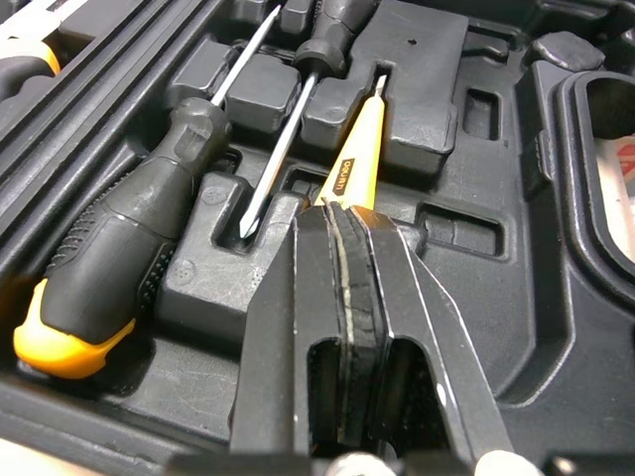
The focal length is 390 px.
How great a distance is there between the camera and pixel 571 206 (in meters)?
0.112

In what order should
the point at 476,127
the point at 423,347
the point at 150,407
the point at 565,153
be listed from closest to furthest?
the point at 423,347, the point at 150,407, the point at 565,153, the point at 476,127

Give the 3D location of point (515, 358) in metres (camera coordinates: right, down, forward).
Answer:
(0.054, 0.033, 0.104)

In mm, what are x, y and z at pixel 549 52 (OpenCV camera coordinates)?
(100, -80, 165)

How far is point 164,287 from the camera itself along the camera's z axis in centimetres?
9.6

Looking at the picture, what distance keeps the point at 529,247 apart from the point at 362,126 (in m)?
0.066

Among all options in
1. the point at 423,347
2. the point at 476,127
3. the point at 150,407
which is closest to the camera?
the point at 423,347

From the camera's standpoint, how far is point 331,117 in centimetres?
12.8

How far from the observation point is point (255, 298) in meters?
0.065

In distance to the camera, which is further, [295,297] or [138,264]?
[138,264]

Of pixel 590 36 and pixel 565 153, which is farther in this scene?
pixel 590 36

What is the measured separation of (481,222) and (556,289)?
33mm

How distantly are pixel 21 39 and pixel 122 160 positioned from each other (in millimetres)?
61

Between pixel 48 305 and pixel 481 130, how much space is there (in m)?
0.155

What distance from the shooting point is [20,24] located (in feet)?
0.437

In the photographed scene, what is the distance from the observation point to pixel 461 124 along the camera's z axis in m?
0.151

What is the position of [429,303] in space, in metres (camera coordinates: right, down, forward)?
(0.018, 0.011, 0.063)

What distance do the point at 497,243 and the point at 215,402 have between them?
3.87 inches

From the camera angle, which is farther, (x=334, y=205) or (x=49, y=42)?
(x=49, y=42)

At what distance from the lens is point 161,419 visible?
0.087 m

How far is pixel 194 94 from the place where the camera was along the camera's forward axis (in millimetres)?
131

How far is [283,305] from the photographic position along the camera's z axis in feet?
0.206
